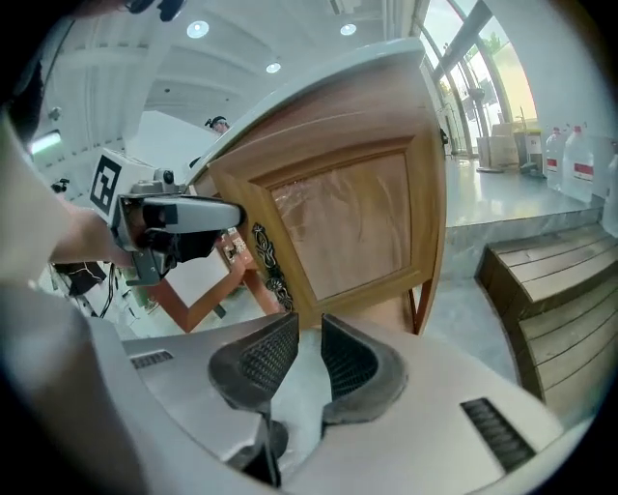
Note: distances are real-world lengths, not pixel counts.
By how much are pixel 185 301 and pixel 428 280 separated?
58.0 centimetres

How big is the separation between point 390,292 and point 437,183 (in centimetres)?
20.2

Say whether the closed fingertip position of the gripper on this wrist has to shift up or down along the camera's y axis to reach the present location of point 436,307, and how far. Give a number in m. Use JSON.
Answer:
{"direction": "down", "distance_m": 0.241}

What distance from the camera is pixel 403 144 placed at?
152 mm

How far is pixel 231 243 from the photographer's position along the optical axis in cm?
45.7

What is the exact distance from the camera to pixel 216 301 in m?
0.385

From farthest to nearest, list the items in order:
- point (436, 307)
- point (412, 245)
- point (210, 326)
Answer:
point (210, 326), point (436, 307), point (412, 245)

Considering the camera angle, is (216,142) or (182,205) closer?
(182,205)

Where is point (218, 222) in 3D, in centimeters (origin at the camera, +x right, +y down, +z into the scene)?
(-9.1, -1.8, 13.0)

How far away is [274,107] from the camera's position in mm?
182

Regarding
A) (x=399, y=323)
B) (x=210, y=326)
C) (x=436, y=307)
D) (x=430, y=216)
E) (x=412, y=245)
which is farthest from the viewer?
(x=210, y=326)

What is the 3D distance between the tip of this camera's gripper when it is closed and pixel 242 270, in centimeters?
44.3

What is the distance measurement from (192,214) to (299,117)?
209 millimetres

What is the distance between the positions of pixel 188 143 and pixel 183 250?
460.1 cm

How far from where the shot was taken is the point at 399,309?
0.443 metres

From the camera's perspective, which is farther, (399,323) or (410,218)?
(399,323)

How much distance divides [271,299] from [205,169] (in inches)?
21.15

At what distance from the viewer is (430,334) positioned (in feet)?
1.379

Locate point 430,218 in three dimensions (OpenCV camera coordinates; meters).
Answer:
(0.187, -0.035, 0.190)

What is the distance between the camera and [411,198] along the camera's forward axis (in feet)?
0.619

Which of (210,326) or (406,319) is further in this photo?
(210,326)

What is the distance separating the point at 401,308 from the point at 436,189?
44.0 cm

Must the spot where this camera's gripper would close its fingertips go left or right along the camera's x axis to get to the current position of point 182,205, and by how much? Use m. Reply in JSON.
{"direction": "left", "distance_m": 0.111}

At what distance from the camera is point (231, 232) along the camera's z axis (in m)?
0.472

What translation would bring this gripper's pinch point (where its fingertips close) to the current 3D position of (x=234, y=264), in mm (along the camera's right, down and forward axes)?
(-249, 23, 345)

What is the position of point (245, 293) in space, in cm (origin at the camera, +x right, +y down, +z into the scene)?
(-52.0, 41.5, 107.3)

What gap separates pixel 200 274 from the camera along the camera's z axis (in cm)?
35.5
